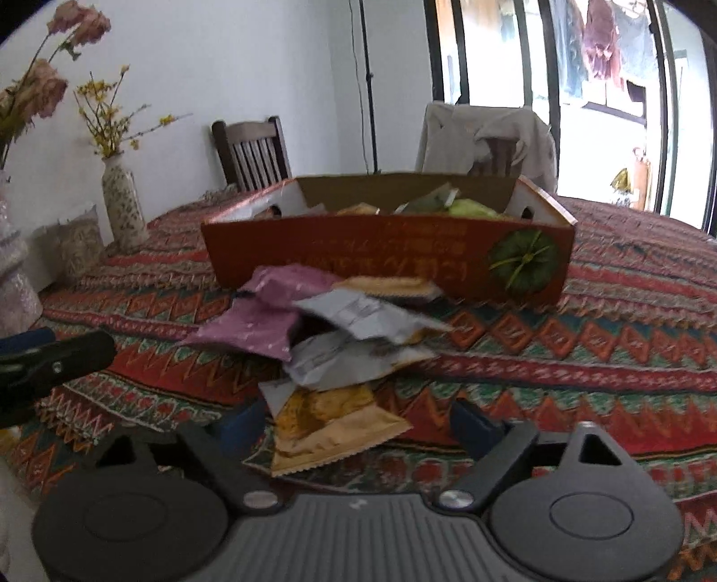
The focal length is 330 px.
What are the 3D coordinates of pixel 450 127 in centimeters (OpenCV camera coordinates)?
(33.8, -73.4, 106.3)

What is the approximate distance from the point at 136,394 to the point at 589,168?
4016 millimetres

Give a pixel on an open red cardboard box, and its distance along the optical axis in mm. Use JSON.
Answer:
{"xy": [381, 251], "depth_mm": 259}

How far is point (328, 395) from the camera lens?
17.4 cm

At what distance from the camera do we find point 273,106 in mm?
1130

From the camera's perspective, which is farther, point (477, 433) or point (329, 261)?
point (329, 261)

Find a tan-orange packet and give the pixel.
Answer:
(332, 425)

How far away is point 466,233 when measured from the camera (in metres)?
0.233

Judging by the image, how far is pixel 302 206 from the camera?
0.472 metres

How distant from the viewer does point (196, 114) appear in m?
0.755

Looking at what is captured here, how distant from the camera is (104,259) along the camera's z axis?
0.484 metres

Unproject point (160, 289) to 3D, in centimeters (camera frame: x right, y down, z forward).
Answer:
(-23.6, -3.9, 34.1)

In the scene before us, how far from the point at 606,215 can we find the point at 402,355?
596 mm

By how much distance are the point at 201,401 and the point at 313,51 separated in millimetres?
1890

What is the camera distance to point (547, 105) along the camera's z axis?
4.905ft

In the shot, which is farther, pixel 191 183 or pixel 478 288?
pixel 191 183

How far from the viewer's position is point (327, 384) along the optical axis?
6.97 inches

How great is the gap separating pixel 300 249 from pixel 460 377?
16.7 centimetres

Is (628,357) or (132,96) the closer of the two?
(628,357)
